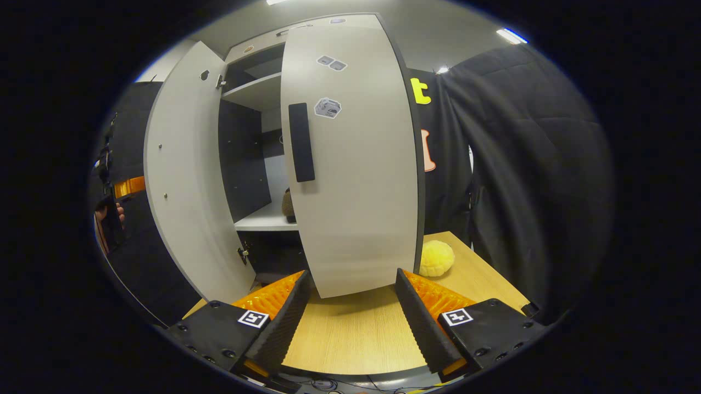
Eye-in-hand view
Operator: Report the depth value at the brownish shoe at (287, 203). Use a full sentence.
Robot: Measured from the camera, the brownish shoe at (287, 203) is 419 millimetres away.
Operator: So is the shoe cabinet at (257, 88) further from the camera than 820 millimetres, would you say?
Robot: Nope
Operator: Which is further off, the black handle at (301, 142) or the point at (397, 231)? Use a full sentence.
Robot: Ranking the black handle at (301, 142) and the point at (397, 231) by depth, the farther comes out as the point at (397, 231).
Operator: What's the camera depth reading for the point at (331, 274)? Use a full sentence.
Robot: The depth of the point at (331, 274) is 342 millimetres.
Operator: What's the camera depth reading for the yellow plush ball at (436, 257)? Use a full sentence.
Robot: The yellow plush ball at (436, 257) lies at roughly 550 millimetres from the camera.
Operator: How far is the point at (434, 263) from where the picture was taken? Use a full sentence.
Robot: In camera coordinates, the point at (434, 263) has a depth of 542 millimetres.
